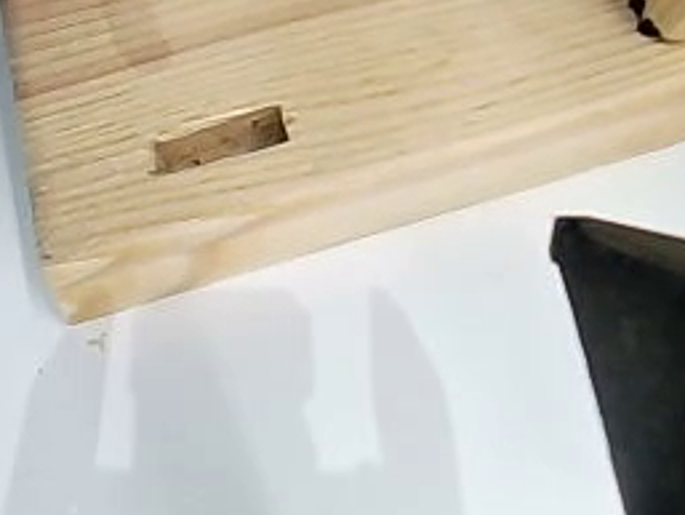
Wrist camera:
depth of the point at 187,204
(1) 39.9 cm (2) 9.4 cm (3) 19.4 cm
3
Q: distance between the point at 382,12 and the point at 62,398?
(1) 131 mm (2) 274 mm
1
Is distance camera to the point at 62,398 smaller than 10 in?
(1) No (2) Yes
2
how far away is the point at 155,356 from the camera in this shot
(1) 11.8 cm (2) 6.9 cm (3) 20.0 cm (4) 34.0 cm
3
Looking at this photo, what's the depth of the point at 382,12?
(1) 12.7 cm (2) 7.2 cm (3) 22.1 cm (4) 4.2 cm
3
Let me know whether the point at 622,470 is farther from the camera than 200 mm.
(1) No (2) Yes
1
